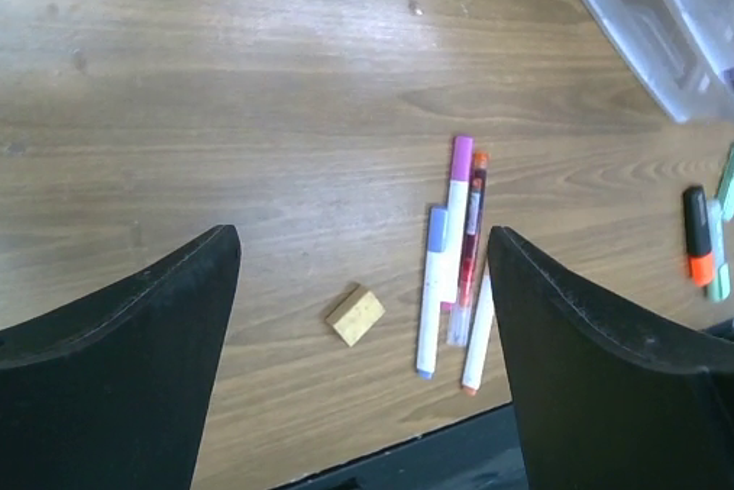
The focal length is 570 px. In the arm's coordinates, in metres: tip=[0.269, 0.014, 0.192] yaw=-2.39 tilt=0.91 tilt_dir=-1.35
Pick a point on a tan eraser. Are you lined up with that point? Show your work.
Tan eraser: pixel (361, 310)
Spot straight below the gripper: (187, 167)
Gap right in the picture ≈ 0.100 m
Gap up in the picture ≈ -0.096 m
Picture right, in the arm's axes = (cos(yaw), sin(yaw)) = (cos(-2.39), sin(-2.39)) = (-0.731, -0.683)
Picture up, in the arm's axes = (-sin(yaw), cos(yaw)) = (0.683, -0.731)
Move = gap right · picture right + gap up · picture up = 0.100 · (-0.731, -0.683) + (-0.096) · (0.683, -0.731) = (-0.139, 0.002) m
New position = tip + move = (0.269, 0.014) + (-0.139, 0.002) = (0.130, 0.016) m
Length of the move = √((-0.139)² + 0.002²) = 0.139 m
Lined up (within 0.02 m)? 0.139 ≥ 0.02, so no
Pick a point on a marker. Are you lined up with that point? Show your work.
Marker: pixel (429, 329)
Spot straight below the gripper: (187, 167)
Gap right in the picture ≈ 0.158 m
Gap up in the picture ≈ -0.124 m
Picture right, in the arm's axes = (cos(yaw), sin(yaw)) = (cos(-2.39), sin(-2.39)) = (-0.731, -0.683)
Picture up, in the arm's axes = (-sin(yaw), cos(yaw)) = (0.683, -0.731)
Move = gap right · picture right + gap up · picture up = 0.158 · (-0.731, -0.683) + (-0.124) · (0.683, -0.731) = (-0.200, -0.017) m
New position = tip + move = (0.269, 0.014) + (-0.200, -0.017) = (0.069, -0.003) m
Length of the move = √((-0.200)² + (-0.017)²) = 0.201 m
Lined up (within 0.02 m)? 0.201 ≥ 0.02, so no
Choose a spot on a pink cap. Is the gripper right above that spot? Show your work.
Pink cap: pixel (463, 144)
Spot straight below the gripper: (187, 167)
Gap right in the picture ≈ 0.181 m
Gap up in the picture ≈ 0.005 m
Picture right, in the arm's axes = (cos(yaw), sin(yaw)) = (cos(-2.39), sin(-2.39)) = (-0.731, -0.683)
Picture up, in the arm's axes = (-sin(yaw), cos(yaw)) = (0.683, -0.731)
Move = gap right · picture right + gap up · picture up = 0.181 · (-0.731, -0.683) + 0.005 · (0.683, -0.731) = (-0.129, -0.127) m
New position = tip + move = (0.269, 0.014) + (-0.129, -0.127) = (0.140, -0.113) m
Length of the move = √((-0.129)² + (-0.127)²) = 0.181 m
Lined up (within 0.02 m)? 0.181 ≥ 0.02, so no
